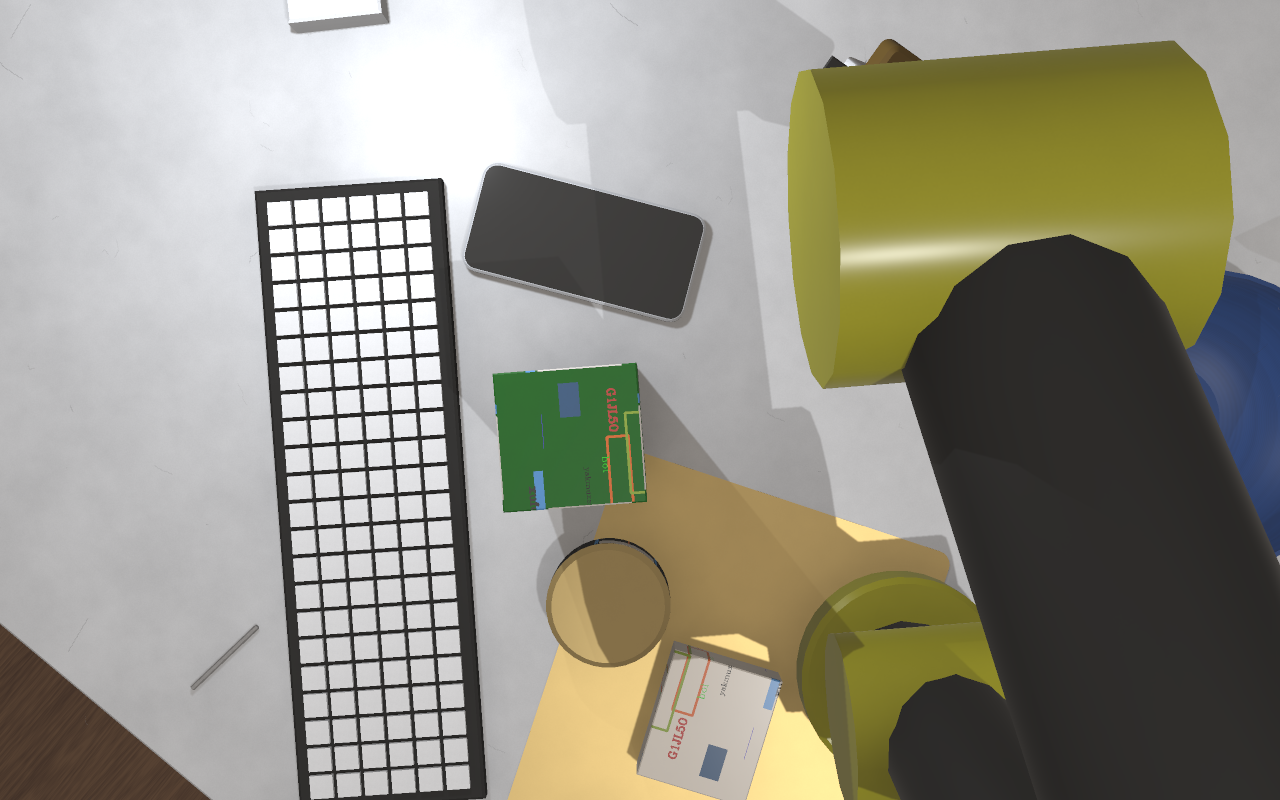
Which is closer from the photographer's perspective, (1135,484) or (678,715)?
(1135,484)

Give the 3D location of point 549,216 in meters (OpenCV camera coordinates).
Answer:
(-0.063, -0.128, 0.804)

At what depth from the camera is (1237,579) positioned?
29.8 cm

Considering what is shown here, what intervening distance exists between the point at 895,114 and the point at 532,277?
1.583 ft

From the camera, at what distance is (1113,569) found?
30.0cm

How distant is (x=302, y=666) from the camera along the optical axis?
0.802 metres

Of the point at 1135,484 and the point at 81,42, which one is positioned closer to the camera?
the point at 1135,484

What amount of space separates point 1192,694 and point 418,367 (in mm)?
596

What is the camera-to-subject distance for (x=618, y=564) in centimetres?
78.0

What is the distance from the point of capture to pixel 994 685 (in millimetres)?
659

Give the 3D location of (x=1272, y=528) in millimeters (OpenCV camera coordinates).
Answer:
(422, 86, 769)

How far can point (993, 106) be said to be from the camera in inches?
13.63

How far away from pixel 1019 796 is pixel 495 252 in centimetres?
48.1

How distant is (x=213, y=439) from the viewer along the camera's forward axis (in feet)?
2.671

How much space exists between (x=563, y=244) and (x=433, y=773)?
37.9 cm

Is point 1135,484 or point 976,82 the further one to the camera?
point 976,82

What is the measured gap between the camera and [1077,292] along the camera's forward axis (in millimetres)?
332
